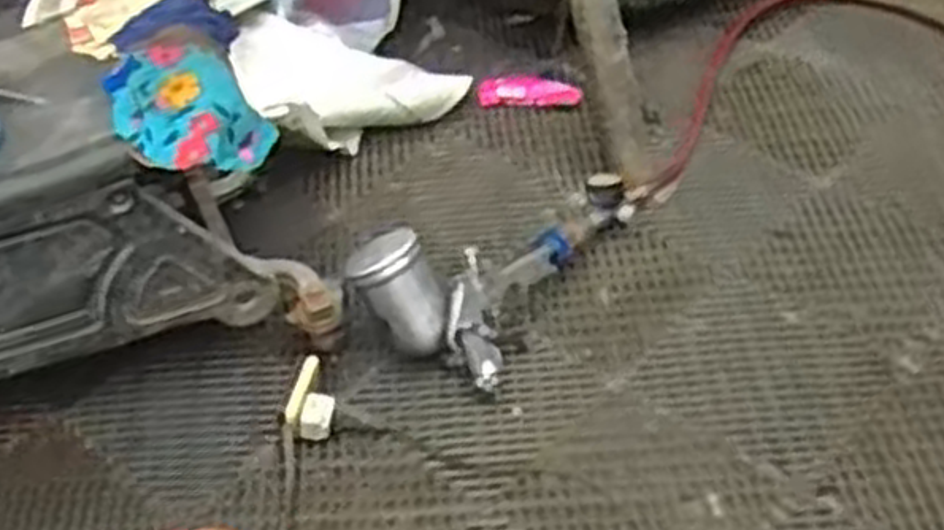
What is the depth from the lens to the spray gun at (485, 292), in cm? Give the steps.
Opposite edges: (344, 279), (613, 220)
Actual size across the line of sight ≈ 28.5 cm
Size in the image = sqrt((613 - 344)^2 + (279 - 220)^2) = 275 px
Focal length ≈ 1190 px
Distance from the camera = focal length * actual size / size in the image = 1190 * 28.5 / 275 = 123.3 cm
